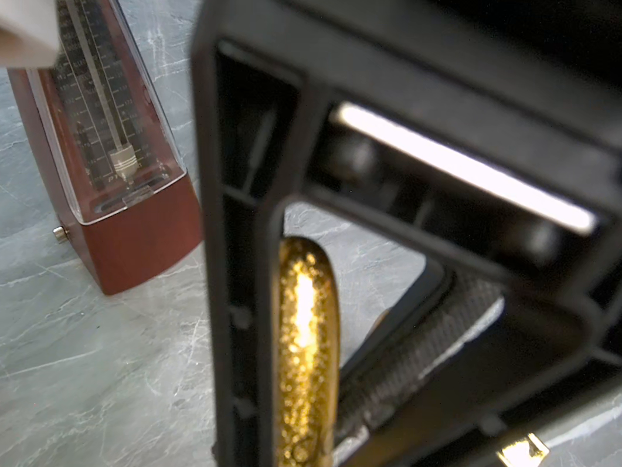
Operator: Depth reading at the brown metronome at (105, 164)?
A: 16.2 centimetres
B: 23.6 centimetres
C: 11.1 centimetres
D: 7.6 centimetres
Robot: B: 23.6 centimetres
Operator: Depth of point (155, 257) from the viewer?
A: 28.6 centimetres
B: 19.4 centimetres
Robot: A: 28.6 centimetres
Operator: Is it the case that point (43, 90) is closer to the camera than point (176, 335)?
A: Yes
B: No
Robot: A: Yes
